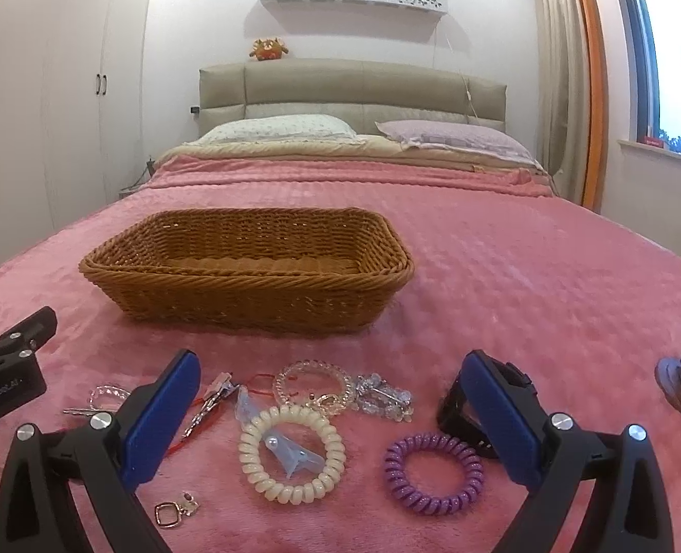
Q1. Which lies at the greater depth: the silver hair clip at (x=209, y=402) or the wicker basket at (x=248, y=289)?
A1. The wicker basket.

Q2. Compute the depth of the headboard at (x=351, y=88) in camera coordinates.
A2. About 1.525m.

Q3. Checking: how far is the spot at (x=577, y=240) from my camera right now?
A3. About 0.527m.

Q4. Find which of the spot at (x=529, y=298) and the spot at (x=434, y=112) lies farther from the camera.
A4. The spot at (x=434, y=112).

